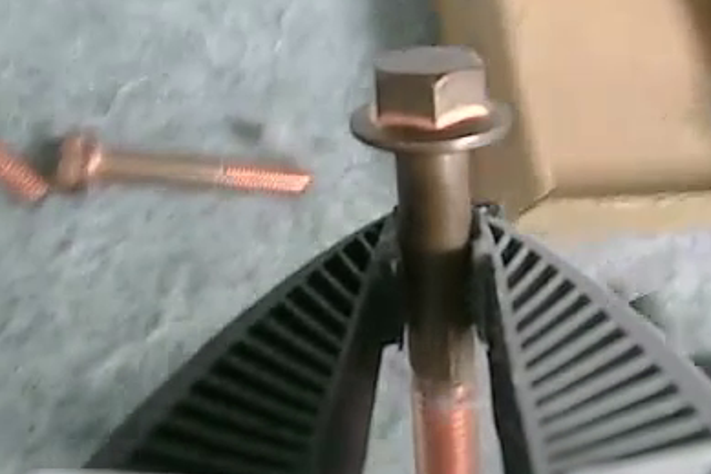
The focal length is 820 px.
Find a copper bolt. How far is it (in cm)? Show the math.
Position in the image: (88, 161)
Edges: (59, 161), (273, 165)
Apparent size = √((273 - 59)² + (165 - 161)²) = 214 px
Real size ≈ 6.2 cm
Depth = focal length × real size / apparent size = 820 × 6.2 / 214 = 23.8 cm
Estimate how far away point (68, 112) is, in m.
0.26
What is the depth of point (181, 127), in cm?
26.9
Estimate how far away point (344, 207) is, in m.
0.28
